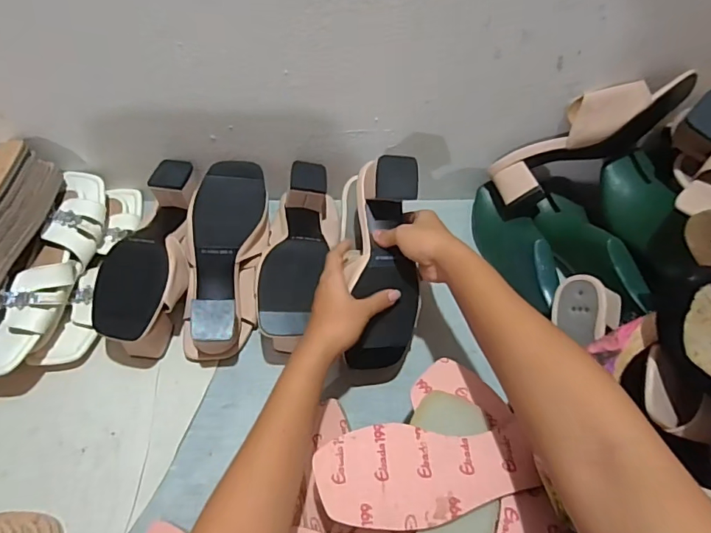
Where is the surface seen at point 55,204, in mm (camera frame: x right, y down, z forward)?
(-379, -79, 609)

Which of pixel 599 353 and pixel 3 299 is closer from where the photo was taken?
pixel 599 353

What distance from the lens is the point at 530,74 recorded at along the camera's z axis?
1.738 ft

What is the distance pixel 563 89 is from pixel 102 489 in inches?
26.52

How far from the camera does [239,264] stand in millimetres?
592

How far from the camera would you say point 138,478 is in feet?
1.710

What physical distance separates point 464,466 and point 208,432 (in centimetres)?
29.7

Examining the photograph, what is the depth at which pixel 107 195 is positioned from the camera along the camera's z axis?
0.658 m

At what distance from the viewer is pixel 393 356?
1.773 ft

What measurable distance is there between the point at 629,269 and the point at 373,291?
30.3 centimetres

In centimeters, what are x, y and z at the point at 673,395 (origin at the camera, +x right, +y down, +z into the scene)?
(28.7, 11.7, 43.4)

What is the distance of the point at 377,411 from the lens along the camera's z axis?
556 mm

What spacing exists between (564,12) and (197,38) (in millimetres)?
360

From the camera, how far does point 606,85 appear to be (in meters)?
0.544

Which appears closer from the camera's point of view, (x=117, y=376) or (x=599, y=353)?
(x=599, y=353)

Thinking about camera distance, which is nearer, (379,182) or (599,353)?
(599,353)

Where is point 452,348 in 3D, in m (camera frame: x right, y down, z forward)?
(0.123, 0.104, 0.607)

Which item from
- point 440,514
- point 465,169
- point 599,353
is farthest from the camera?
point 465,169

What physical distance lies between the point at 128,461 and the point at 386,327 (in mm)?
319

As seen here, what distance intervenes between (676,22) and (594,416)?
42.4cm

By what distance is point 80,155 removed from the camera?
2.039 ft

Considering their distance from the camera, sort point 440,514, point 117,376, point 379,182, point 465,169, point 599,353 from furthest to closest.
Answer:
point 465,169, point 117,376, point 379,182, point 599,353, point 440,514

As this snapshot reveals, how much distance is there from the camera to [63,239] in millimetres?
583
